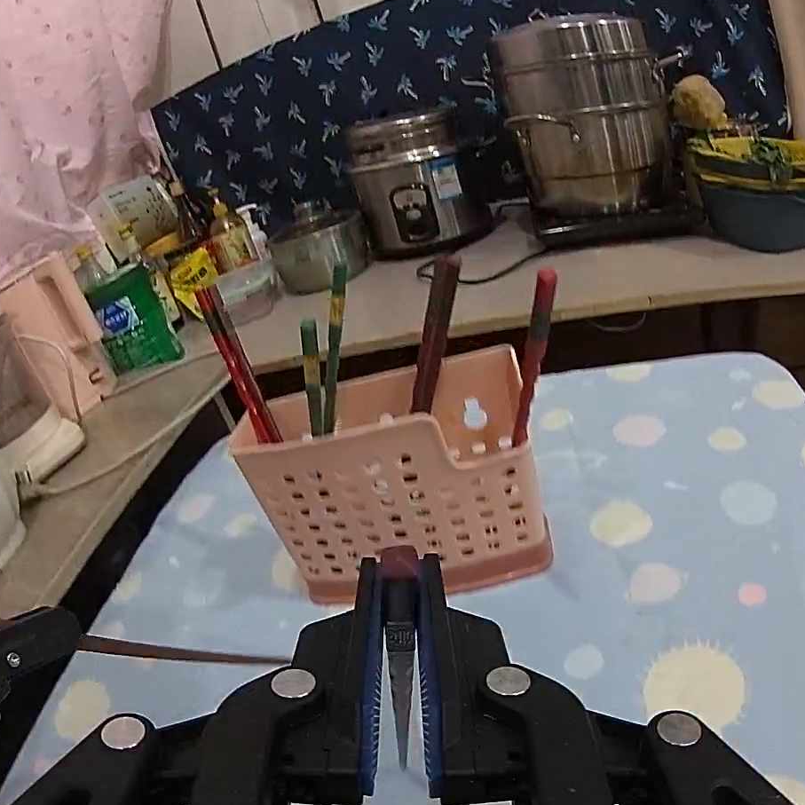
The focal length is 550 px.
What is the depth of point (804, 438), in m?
0.38
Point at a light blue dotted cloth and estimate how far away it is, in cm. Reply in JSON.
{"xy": [731, 579], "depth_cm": 30.7}
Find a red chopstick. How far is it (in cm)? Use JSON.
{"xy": [539, 330], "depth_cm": 23.5}
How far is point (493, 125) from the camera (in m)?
1.03
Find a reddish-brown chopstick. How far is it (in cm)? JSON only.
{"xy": [213, 310], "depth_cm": 36.4}
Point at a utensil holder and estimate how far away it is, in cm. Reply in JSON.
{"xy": [440, 482], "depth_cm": 32.9}
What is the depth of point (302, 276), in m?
0.95
